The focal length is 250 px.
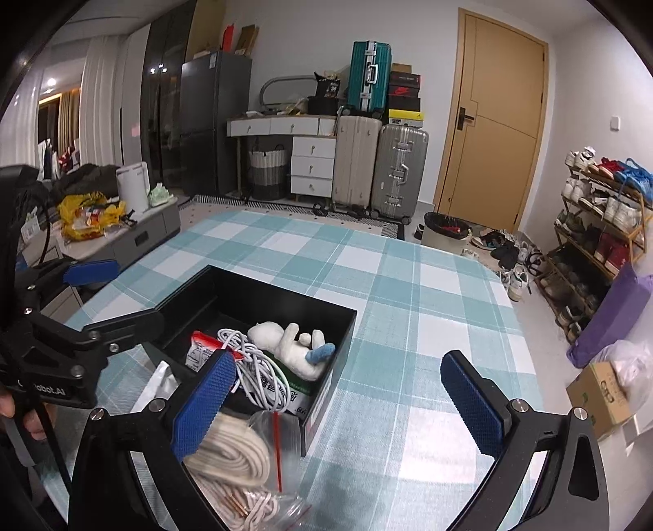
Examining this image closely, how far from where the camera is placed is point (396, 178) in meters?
1.634

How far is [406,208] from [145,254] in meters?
1.672

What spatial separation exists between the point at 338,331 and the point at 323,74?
209.3cm

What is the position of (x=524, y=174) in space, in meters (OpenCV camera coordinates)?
(1.713, -1.005, 1.684)

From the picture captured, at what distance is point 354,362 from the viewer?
0.865 feet

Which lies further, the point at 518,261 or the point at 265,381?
the point at 518,261

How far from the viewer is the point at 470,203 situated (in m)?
2.022

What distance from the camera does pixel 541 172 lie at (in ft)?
5.219

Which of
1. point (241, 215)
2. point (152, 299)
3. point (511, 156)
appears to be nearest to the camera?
point (152, 299)

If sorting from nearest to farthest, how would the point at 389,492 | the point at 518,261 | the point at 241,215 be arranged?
the point at 389,492, the point at 241,215, the point at 518,261

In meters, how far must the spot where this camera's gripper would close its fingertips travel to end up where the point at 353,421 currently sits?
0.119

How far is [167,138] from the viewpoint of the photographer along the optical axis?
74.49 inches

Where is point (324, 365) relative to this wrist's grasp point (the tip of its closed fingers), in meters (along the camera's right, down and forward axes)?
(-0.013, 0.032, 0.073)

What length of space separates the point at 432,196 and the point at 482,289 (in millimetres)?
1970

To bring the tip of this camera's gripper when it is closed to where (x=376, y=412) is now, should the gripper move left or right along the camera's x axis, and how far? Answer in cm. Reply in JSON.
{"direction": "right", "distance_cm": 3.5}

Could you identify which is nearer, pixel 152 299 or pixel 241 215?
pixel 152 299

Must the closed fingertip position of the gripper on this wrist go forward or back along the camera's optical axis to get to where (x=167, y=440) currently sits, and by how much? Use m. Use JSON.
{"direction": "back", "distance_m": 0.082}

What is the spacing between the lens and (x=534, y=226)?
5.707ft

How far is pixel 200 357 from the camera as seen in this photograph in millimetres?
188

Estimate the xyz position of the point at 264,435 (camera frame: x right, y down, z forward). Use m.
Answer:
(-0.046, 0.093, 0.128)

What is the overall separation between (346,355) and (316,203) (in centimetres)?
184.5

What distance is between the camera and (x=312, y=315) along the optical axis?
0.237 metres

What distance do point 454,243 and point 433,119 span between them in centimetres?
138.0

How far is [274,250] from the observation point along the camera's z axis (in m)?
0.444

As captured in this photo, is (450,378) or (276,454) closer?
(450,378)

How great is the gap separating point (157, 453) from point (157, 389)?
0.123 m

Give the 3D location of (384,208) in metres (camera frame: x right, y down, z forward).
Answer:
(0.336, -0.558, 1.787)
